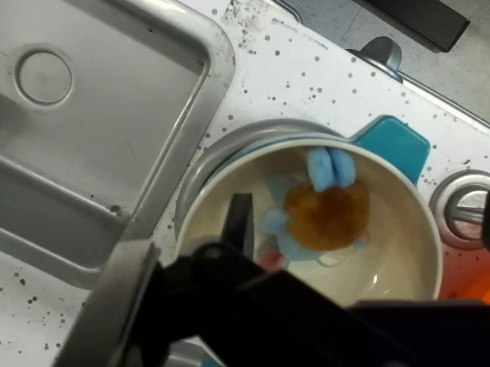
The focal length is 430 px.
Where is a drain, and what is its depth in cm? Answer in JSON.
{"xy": [43, 72], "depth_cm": 31.6}
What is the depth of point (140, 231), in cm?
26.7
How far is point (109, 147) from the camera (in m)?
0.327
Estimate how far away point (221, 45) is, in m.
0.251
